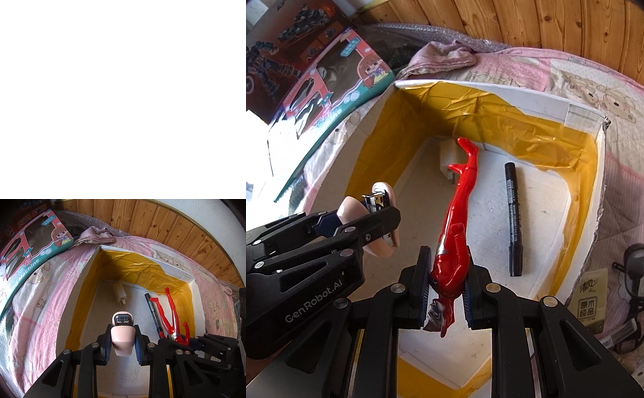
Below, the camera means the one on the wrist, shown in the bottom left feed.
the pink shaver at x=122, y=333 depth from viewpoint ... 8.8 centimetres.
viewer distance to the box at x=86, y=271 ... 13.8 centimetres.
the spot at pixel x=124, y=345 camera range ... 8.9 centimetres.
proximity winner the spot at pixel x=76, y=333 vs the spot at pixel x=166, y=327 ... The spot at pixel x=166, y=327.
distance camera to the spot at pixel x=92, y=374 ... 4.7 centimetres.
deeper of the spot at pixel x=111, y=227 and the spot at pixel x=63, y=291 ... The spot at pixel x=111, y=227.
